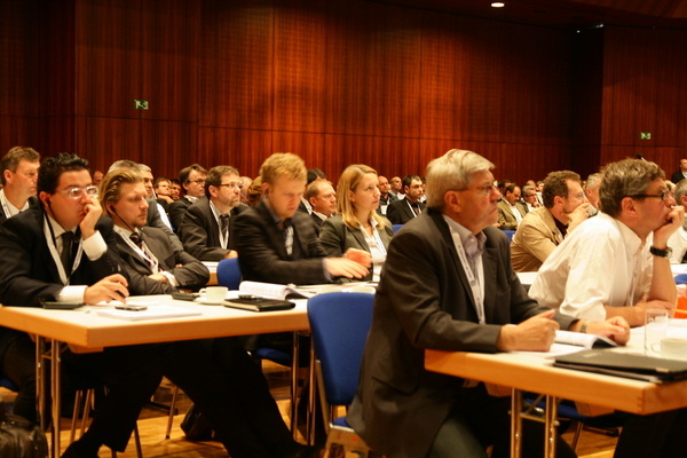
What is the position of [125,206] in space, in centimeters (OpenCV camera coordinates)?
(-107, -11, 448)

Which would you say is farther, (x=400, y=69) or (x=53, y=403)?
(x=400, y=69)

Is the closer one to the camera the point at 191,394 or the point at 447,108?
the point at 191,394

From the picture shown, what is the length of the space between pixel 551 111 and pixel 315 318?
14.9 metres

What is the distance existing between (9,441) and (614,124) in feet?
52.7

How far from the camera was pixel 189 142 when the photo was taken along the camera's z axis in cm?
1230

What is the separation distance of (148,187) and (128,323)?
5633 millimetres

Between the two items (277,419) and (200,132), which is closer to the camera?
(277,419)

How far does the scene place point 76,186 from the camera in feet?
12.7

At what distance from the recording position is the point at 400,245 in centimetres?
280

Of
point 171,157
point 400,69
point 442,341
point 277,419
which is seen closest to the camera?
point 442,341

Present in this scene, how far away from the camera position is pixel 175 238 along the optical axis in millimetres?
6516

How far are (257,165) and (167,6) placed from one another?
113 inches

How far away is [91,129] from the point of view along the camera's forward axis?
1145 cm

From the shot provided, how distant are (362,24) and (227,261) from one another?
1051cm

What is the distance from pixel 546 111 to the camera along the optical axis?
17.3 metres

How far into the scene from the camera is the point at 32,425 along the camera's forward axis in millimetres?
2379

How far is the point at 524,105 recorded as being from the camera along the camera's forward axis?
1697cm

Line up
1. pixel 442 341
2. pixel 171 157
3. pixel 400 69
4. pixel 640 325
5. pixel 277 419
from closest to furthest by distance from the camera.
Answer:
pixel 442 341
pixel 640 325
pixel 277 419
pixel 171 157
pixel 400 69

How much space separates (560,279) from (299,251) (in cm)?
169

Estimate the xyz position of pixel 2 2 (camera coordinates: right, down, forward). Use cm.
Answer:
(-439, -291, 1173)

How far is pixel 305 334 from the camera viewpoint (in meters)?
4.36

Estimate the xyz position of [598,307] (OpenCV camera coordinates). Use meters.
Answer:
(0.90, 0.28, 3.21)
